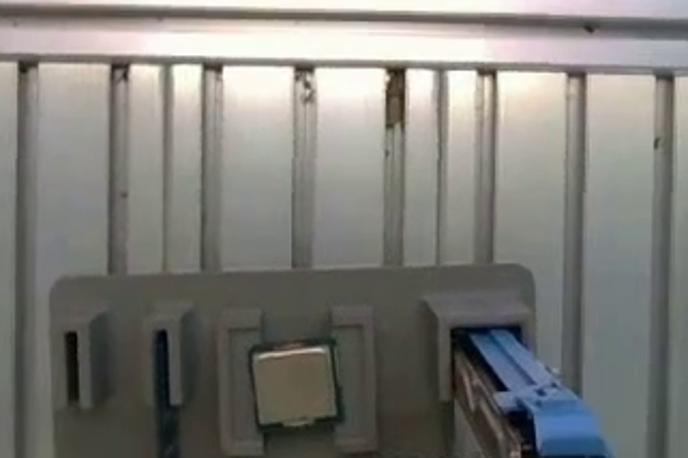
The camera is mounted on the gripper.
A sideways reach starts at the blue rail at (x=560, y=456) and ends at the small square chip at (x=294, y=388). Which image direction is that, left or right?
Left.
To widen the gap between the small square chip at (x=294, y=388) and the disk at (x=500, y=397), which way in the picture should the small square chip at (x=294, y=388) be slid, left or right?
Left.
First claim: the small square chip at (x=294, y=388) is closer to the camera than the blue rail at (x=560, y=456). Second claim: the blue rail at (x=560, y=456) is closer to the camera than the small square chip at (x=294, y=388). Which should be rejected, the first claim or the second claim?
The first claim.
If only the right half of the picture were kept, would the blue rail at (x=560, y=456) be cropped out?
No.
